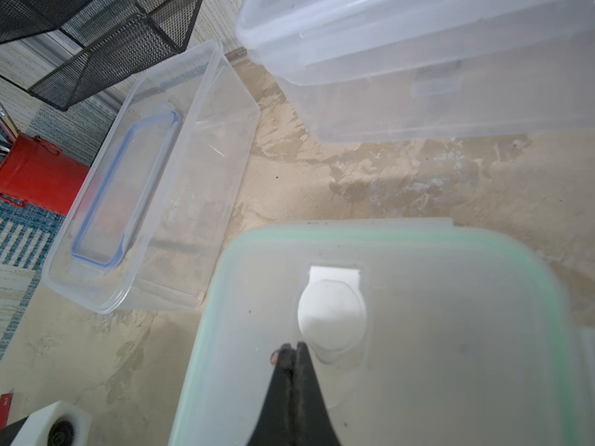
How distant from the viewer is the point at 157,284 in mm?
203

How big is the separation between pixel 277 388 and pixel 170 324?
0.230 metres

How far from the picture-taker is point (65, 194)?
1.399ft

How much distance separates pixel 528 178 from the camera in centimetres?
15.8

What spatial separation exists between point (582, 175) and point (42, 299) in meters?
0.660

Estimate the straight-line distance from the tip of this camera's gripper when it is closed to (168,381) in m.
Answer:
0.201

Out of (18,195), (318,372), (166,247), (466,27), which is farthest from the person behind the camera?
(18,195)

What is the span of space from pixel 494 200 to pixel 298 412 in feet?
0.555

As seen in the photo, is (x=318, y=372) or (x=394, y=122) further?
(x=394, y=122)

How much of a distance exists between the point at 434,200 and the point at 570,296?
8.1 cm

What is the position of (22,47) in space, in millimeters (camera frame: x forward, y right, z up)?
(463, -520, 309)

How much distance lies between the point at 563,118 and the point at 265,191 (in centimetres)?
21.9

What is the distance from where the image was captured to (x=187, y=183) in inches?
8.64

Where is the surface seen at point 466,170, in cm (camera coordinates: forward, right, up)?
(17.7, 11.7, 3.4)

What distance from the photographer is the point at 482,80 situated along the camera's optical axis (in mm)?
136

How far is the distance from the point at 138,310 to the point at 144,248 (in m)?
0.143

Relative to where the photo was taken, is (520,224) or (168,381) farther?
(168,381)

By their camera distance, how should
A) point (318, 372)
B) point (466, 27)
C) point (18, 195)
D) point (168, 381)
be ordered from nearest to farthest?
1. point (466, 27)
2. point (318, 372)
3. point (168, 381)
4. point (18, 195)

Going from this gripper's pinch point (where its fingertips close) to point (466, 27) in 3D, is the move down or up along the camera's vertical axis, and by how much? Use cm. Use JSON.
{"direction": "up", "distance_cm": 12.8}

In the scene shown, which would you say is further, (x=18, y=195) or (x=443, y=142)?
(x=18, y=195)

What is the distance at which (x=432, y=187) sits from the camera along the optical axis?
0.183 m

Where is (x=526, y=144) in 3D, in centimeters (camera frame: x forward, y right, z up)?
(16.5, 14.8, 4.7)

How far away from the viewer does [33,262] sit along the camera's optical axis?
49.4 cm

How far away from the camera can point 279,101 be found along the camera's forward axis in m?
0.299

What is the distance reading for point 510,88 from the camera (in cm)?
13.7

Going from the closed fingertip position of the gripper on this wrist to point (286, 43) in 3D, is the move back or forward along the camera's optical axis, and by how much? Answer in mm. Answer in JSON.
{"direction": "forward", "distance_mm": 42}

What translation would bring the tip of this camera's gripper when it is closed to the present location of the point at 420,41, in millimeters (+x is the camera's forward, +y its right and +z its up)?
(22, 58, 129)
